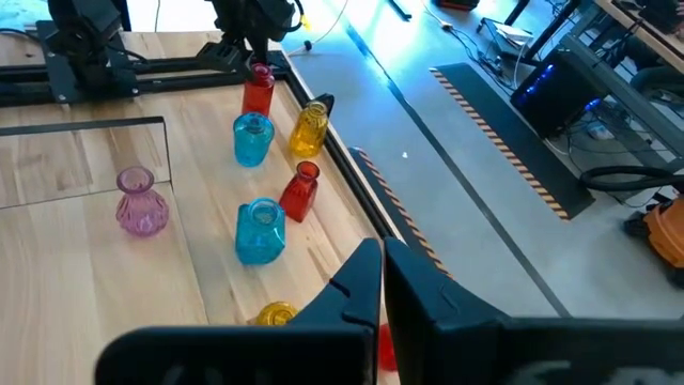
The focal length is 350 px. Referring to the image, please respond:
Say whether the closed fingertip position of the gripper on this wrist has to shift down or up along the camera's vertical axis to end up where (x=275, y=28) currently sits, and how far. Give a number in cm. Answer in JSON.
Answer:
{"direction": "up", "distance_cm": 25.4}

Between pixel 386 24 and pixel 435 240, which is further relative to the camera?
pixel 386 24

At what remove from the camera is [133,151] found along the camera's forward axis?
0.582 meters

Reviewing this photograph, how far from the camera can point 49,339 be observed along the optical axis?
1.236ft

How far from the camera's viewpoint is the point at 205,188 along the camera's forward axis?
0.589 m

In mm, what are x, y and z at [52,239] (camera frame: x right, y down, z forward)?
(-373, 58, 431)

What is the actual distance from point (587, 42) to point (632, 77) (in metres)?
0.440

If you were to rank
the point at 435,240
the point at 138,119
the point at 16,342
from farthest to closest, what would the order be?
the point at 435,240, the point at 138,119, the point at 16,342

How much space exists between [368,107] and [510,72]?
1665 millimetres

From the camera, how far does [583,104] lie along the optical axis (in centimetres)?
249.3

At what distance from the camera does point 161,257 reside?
463 millimetres

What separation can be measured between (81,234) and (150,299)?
127 mm

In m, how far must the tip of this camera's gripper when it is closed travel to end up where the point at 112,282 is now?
0.451

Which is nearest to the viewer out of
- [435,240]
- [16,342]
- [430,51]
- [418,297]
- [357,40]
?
[418,297]

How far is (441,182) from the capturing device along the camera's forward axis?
2.061 meters

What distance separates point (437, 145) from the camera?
7.343 feet

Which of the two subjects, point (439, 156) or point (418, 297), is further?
point (439, 156)

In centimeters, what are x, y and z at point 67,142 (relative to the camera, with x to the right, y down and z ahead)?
(-45.3, -8.1, 55.2)

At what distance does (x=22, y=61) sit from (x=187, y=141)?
1.007 ft

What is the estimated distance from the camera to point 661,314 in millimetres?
2045

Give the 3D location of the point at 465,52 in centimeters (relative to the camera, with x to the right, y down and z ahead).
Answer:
(103.8, -124.8, 307.6)

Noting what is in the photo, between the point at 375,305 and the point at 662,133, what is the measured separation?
3.119 m

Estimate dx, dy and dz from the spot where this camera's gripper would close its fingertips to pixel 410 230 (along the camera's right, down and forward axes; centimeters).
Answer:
(30.7, 17.4, 167.1)

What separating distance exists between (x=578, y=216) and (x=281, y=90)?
2.314 meters

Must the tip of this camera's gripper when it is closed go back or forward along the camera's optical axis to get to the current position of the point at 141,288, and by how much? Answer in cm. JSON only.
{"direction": "forward", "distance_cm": 32.6}

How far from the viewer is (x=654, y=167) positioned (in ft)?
7.762

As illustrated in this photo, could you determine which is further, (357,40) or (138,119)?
(357,40)
